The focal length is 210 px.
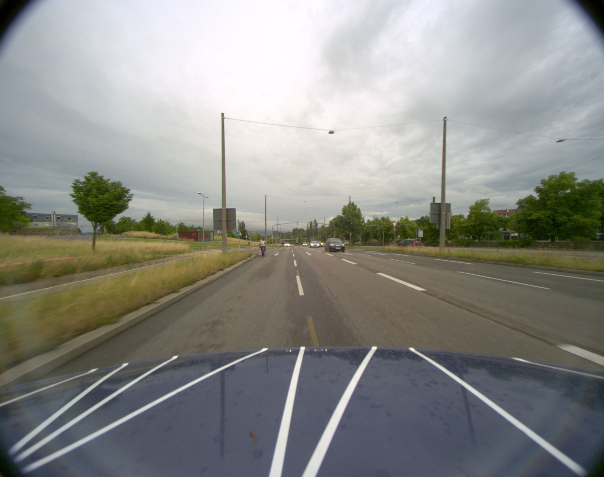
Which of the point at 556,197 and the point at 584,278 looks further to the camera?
the point at 556,197

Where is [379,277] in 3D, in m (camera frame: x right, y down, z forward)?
(3.11, 1.47, 8.61)

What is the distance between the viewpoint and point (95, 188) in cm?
1492

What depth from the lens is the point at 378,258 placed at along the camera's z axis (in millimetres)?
16514

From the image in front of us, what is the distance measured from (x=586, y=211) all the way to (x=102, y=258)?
155 feet

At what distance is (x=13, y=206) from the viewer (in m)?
22.0

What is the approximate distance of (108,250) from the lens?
15983mm

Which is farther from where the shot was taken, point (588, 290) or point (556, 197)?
point (556, 197)

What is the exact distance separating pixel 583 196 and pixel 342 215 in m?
32.3

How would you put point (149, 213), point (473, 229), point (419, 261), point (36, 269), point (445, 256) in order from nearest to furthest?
point (36, 269) < point (419, 261) < point (445, 256) < point (473, 229) < point (149, 213)

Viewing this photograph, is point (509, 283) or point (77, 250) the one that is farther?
point (77, 250)

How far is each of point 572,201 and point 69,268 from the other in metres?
47.1

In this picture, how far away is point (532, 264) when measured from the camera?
36.5 ft

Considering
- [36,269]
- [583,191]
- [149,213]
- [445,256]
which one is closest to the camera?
[36,269]

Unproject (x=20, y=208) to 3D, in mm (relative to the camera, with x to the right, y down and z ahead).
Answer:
(-30630, -3487, 23019)

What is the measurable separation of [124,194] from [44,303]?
1414 centimetres

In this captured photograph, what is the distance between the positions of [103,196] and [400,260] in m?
20.9

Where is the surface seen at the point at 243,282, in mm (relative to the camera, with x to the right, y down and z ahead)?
(-2355, 1628, 8341)

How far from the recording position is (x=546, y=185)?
27528 millimetres

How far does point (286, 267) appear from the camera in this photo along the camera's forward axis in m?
12.2

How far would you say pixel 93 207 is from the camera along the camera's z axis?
1436 cm

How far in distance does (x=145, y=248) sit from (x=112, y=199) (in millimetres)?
5329

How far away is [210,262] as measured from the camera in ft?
36.6
